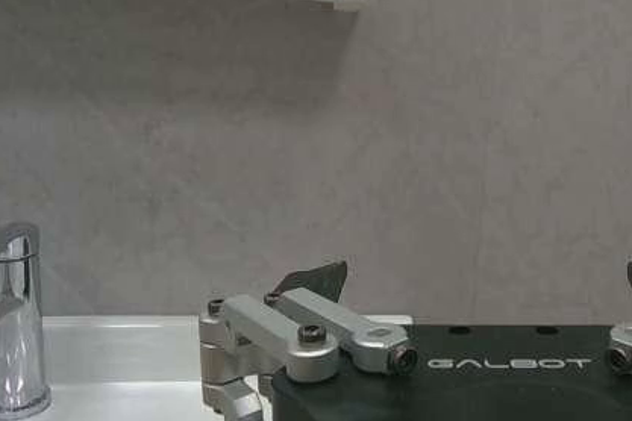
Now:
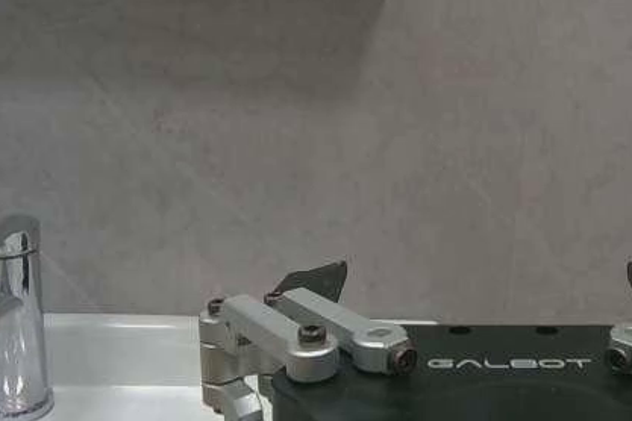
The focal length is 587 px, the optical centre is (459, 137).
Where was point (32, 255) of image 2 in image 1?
[33, 258]
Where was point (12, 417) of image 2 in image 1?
[13, 412]
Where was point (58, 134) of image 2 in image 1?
[53, 147]
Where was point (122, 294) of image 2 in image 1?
[114, 297]
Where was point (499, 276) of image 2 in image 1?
[468, 272]
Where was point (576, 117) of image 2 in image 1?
[535, 124]
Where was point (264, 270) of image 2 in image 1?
[250, 271]
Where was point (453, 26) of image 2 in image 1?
[420, 42]
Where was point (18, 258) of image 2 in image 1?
[20, 261]
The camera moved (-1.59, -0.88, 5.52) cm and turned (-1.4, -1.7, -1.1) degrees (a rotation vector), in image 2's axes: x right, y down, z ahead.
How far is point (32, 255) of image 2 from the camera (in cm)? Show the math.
In image 1: (33, 258)
Lens distortion: too large to triangulate
Depth ~ 49.8 cm
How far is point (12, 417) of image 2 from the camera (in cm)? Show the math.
In image 1: (13, 412)
Lens distortion: too large to triangulate
Depth ~ 51.4 cm
